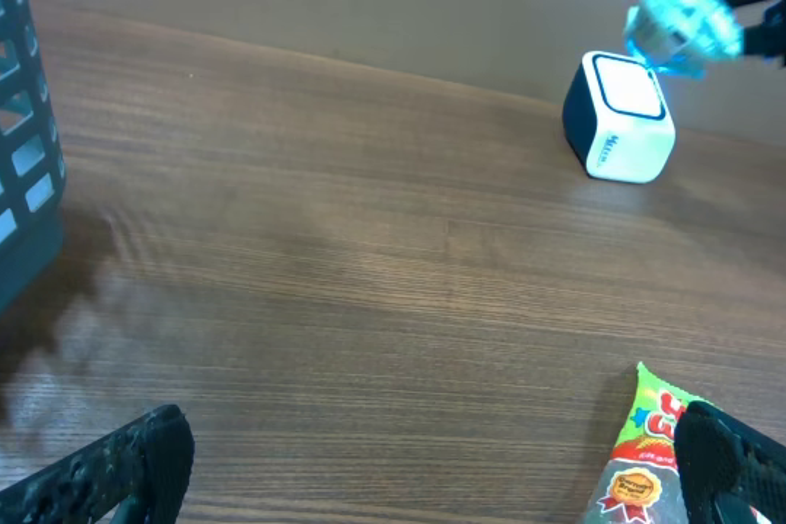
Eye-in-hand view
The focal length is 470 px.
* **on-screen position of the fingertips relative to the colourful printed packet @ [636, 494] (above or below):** above
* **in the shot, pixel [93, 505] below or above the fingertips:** below
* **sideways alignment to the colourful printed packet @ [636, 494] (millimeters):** right by 96
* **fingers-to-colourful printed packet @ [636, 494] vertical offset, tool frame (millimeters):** down by 125
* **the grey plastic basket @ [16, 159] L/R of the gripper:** left
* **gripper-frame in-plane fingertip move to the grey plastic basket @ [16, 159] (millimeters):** left by 193 / up by 20
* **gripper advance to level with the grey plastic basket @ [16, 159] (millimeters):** 143
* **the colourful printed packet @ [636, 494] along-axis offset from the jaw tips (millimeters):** 81
